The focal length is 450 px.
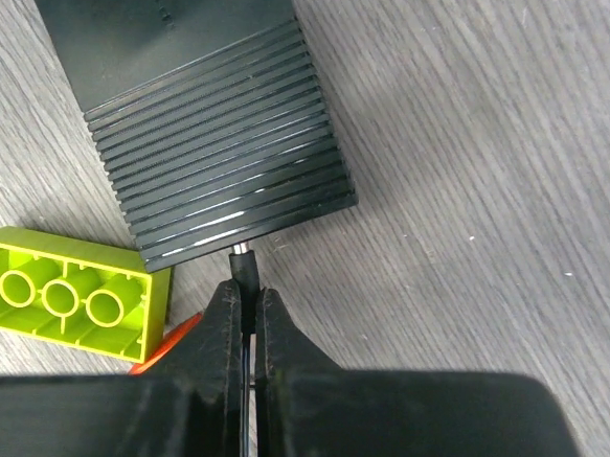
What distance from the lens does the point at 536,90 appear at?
5.55 inches

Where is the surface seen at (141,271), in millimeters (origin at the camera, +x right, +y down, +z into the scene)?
(-52, 14, 138)

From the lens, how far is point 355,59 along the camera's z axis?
0.14 meters

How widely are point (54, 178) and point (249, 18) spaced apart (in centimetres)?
9.5

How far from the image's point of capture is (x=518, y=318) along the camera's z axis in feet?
0.52

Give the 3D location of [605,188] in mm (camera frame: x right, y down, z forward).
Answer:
(91, -12, 146)

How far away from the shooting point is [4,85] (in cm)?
14.8

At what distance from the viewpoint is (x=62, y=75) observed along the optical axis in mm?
147

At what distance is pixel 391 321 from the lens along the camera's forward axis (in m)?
0.16

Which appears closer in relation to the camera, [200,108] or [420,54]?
[200,108]

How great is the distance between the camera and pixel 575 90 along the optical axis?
0.461 feet

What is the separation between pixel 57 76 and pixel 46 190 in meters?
0.04

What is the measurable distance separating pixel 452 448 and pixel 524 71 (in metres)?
0.14

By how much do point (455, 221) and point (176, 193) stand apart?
89mm

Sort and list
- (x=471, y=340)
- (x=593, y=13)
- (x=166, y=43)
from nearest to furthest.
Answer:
(x=166, y=43), (x=593, y=13), (x=471, y=340)

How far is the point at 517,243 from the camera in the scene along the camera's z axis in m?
0.15

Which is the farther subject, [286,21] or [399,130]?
[399,130]

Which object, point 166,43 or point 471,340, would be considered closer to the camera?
point 166,43

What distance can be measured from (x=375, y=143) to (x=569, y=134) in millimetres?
57

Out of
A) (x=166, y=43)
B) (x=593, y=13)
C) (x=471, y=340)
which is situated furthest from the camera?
(x=471, y=340)

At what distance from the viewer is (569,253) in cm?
15.1

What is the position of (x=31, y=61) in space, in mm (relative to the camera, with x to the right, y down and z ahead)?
(-93, -57, 146)

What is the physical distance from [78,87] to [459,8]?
0.11 meters
